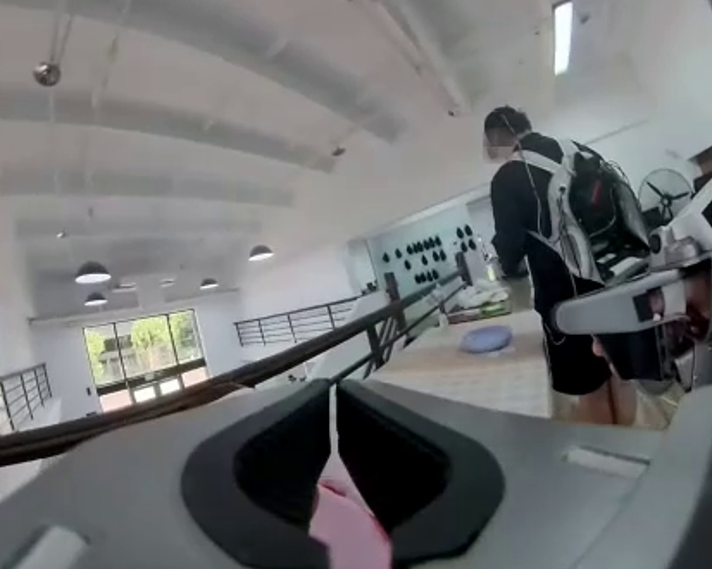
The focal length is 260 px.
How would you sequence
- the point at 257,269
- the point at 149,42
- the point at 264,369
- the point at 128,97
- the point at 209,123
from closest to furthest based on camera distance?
the point at 264,369, the point at 149,42, the point at 128,97, the point at 209,123, the point at 257,269

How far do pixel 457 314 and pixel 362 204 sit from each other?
12.355 feet

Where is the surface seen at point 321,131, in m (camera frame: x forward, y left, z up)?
(4.064, 0.575, 2.685)

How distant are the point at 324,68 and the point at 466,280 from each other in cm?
381.9

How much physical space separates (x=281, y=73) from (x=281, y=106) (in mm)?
790

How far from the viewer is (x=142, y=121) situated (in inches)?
88.29

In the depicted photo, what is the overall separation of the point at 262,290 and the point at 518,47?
25.147 feet

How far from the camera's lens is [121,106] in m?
1.894

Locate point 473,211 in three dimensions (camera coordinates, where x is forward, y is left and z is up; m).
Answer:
(5.597, -2.718, 1.629)

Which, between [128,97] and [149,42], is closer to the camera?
[149,42]

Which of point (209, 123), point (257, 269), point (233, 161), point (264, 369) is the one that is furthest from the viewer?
point (257, 269)

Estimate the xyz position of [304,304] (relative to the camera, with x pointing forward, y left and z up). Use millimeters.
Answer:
(6692, 1340, -532)

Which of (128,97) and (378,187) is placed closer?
(128,97)

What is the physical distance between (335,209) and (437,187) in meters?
2.277

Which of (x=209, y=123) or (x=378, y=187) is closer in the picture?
(x=209, y=123)

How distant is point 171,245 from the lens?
547.3 centimetres

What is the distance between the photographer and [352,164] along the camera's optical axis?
5.177 metres

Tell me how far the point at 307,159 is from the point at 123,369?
25.254 feet

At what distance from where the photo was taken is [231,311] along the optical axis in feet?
25.223

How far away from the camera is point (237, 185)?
4828mm

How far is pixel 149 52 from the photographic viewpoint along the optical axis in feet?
4.789

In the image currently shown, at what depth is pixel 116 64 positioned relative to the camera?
1378mm

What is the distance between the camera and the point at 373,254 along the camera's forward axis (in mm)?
6652
